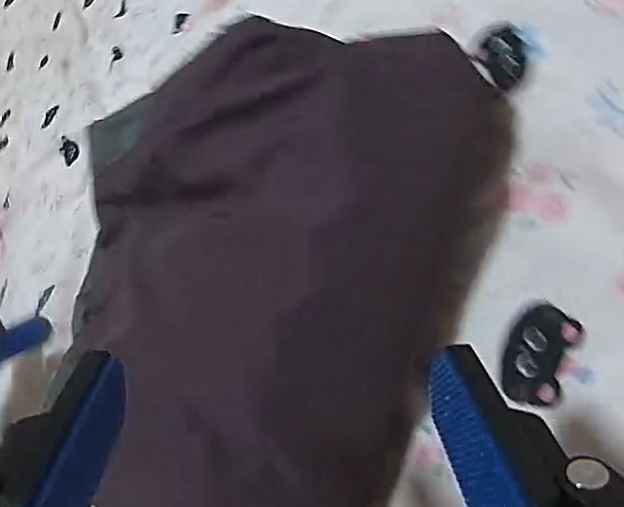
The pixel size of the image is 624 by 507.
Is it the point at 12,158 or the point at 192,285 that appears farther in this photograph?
the point at 12,158

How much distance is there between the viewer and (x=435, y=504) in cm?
17.0

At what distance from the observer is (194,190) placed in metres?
0.22

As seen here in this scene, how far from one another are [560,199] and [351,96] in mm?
78

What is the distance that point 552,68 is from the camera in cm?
20.5

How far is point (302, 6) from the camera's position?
35.1cm

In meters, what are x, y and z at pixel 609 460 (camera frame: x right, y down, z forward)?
(0.083, 0.059, 0.146)

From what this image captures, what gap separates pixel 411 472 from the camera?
0.18 meters

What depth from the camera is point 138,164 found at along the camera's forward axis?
23.2cm

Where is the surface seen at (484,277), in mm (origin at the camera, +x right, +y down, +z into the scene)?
(58, 9, 198)

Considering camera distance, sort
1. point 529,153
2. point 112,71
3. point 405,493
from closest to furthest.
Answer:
1. point 405,493
2. point 529,153
3. point 112,71

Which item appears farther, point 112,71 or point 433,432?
point 112,71

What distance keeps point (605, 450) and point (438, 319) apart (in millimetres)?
75

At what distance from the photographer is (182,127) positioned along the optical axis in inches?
8.41

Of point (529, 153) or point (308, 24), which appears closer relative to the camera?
point (529, 153)

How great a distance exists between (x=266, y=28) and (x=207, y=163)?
0.175 ft

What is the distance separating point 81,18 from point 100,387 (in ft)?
2.73

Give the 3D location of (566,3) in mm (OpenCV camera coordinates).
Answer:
(104, -98, 210)

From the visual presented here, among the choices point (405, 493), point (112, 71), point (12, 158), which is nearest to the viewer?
point (405, 493)

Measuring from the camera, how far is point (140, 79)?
0.50 m

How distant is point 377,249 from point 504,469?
0.362ft

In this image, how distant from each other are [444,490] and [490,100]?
0.13 metres

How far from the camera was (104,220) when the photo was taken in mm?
264
